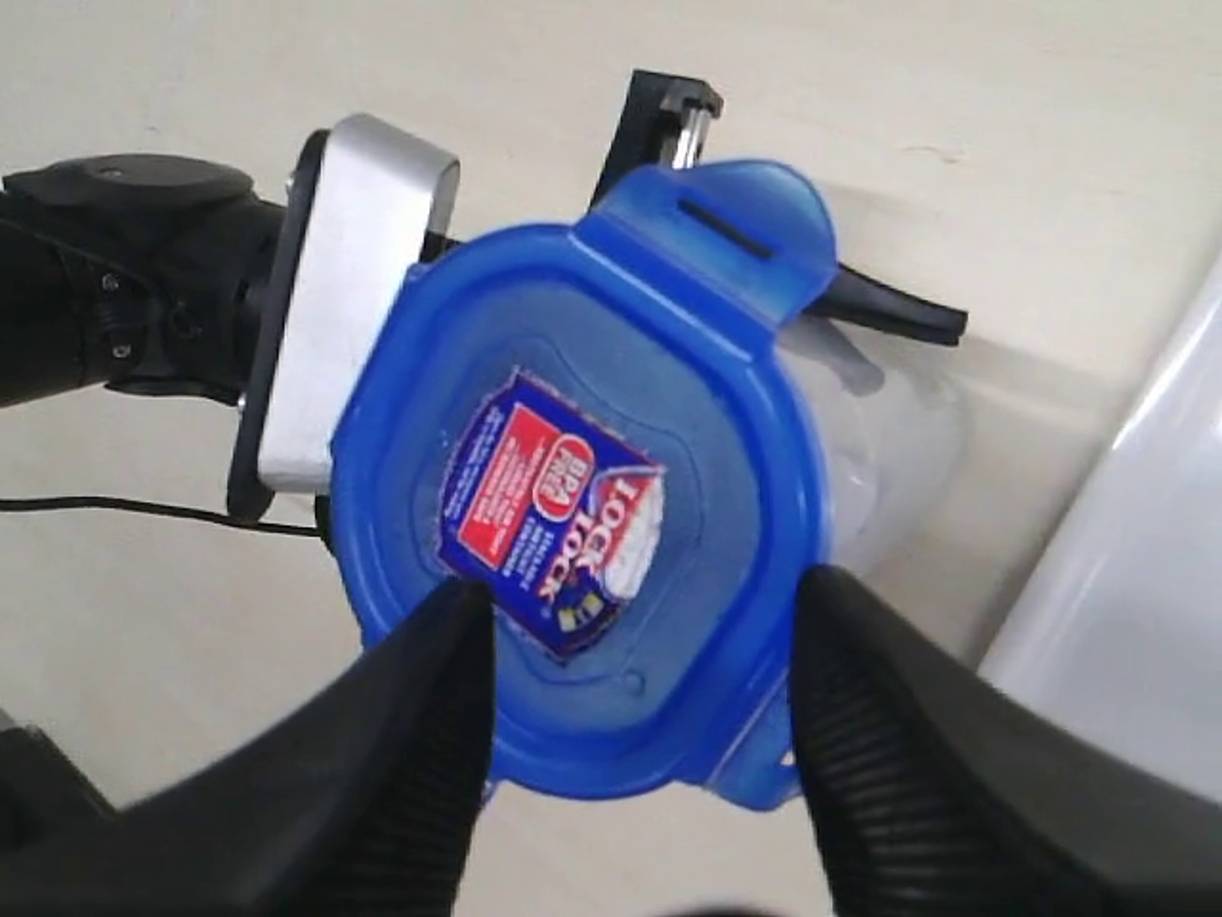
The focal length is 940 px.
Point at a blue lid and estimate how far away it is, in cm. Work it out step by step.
Pixel: (575, 428)
Edges: (571, 796), (588, 215)
Size in the image = √((588 - 571)² + (796 - 215)²) = 581 px
Real size ≈ 9.0 cm
Depth = focal length × real size / size in the image = 940 × 9.0 / 581 = 14.6 cm
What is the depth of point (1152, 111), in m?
0.265
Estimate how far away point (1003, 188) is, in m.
0.283
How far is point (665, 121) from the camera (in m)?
0.236
